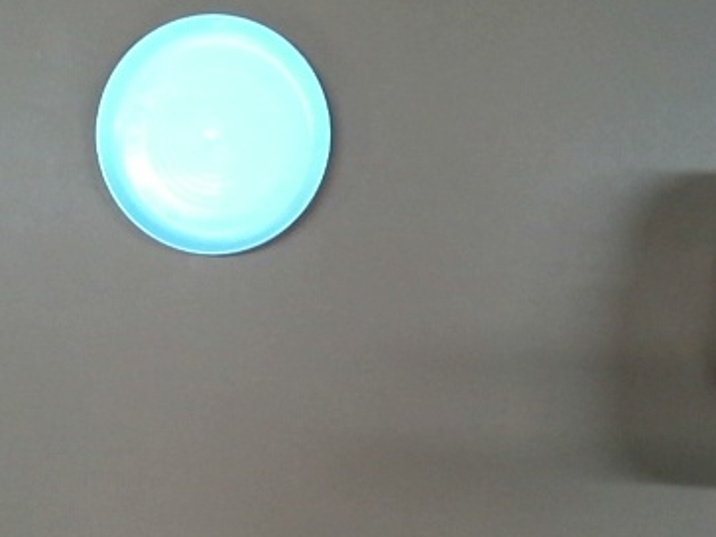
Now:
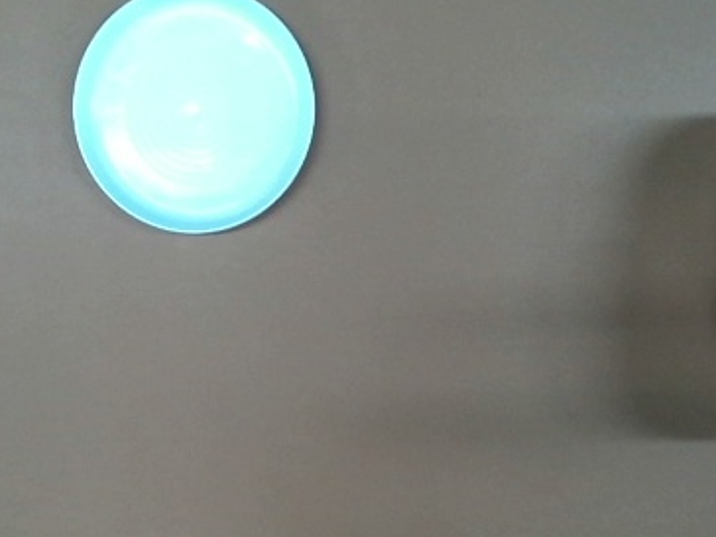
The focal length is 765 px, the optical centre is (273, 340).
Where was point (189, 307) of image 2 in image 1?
[196, 326]
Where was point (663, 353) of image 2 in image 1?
[654, 398]
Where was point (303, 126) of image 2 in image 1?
[318, 159]
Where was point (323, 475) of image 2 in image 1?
[317, 498]
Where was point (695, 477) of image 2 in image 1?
[680, 521]
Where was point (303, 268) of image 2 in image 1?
[310, 295]
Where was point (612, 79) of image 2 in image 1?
[617, 132]
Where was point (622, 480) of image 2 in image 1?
[609, 521]
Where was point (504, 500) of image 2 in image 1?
[493, 534]
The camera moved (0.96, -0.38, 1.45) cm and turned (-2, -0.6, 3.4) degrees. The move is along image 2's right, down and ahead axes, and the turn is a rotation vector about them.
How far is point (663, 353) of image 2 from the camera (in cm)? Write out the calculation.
Same point in image 1: (654, 398)
Lens distortion: small
Without the rotation = (654, 398) rotated by (2, 0.6, -3.4) degrees = (665, 348)
Disparity in y = 348 - 353 = -5 px, too small to triangulate
Depth ~ 61.3 cm
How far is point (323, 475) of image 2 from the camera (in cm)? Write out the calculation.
Same point in image 1: (317, 498)
Lens distortion: small
Without the rotation = (317, 498) rotated by (2, 0.6, -3.4) degrees = (333, 467)
Disparity in x = 333 - 323 = 10 px
Pixels from centre = 333 - 273 = 60 px
Depth = (focal length * move right - pixels from centre * move ahead) / disparity = (765 * 0.96 - 60 * 1.45) / 10 = (734.4 - 87) / 10 = 647.4 / 10 = 64.7 cm
